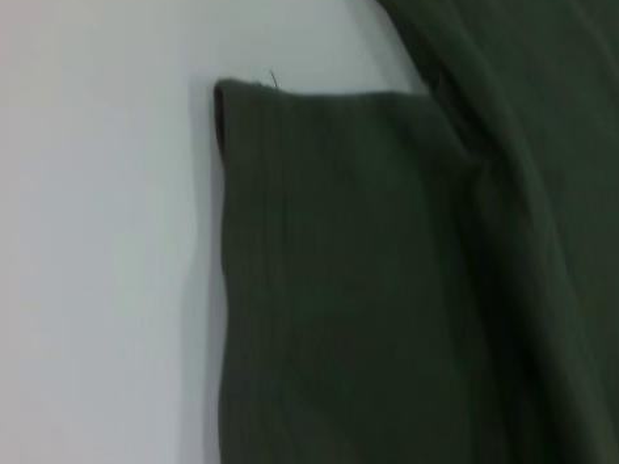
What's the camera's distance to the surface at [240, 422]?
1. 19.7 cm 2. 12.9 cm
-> 1
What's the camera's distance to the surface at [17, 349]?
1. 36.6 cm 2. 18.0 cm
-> 2
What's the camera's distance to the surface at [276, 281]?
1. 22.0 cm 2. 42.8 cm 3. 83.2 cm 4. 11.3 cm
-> 1
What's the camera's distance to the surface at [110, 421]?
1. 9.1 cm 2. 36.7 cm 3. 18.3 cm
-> 3
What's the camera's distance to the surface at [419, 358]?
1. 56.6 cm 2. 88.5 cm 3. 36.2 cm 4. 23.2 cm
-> 4
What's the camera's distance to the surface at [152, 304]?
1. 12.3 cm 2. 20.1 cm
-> 2
